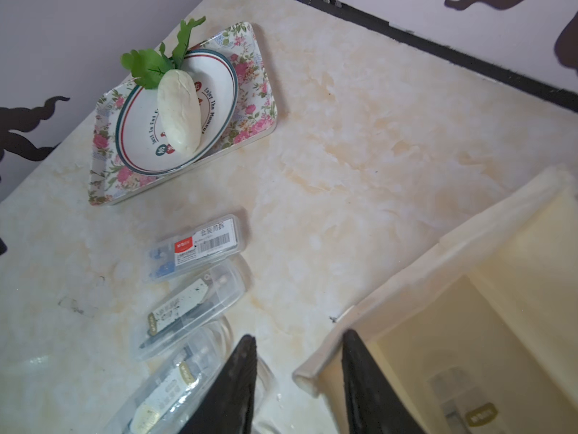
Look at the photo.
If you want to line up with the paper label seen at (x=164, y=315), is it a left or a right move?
Left.

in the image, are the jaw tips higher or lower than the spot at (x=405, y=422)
Higher.

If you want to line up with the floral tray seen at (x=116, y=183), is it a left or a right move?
Left.

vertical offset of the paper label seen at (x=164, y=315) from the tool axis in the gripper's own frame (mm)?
Down by 118 millimeters.

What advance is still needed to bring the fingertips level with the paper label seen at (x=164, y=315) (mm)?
117 millimeters.

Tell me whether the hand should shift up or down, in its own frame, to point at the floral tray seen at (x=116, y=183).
Down.

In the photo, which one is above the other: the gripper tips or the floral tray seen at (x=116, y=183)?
The floral tray seen at (x=116, y=183).

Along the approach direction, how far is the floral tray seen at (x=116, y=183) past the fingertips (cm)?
27 centimeters.

